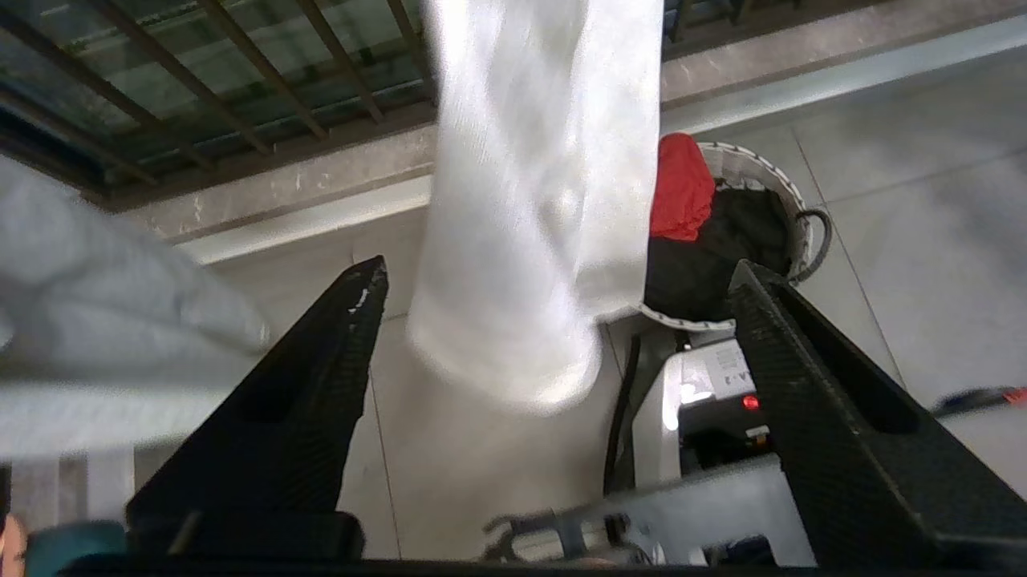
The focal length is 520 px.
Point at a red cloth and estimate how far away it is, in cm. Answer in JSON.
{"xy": [681, 187], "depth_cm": 92.4}
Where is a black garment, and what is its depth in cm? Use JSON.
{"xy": [721, 248], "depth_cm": 93.7}
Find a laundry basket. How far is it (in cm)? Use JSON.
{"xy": [754, 169], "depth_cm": 95.5}
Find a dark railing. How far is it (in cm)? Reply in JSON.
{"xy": [241, 73], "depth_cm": 94.2}
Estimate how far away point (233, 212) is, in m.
1.152
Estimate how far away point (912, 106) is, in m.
1.254
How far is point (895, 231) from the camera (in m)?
1.183
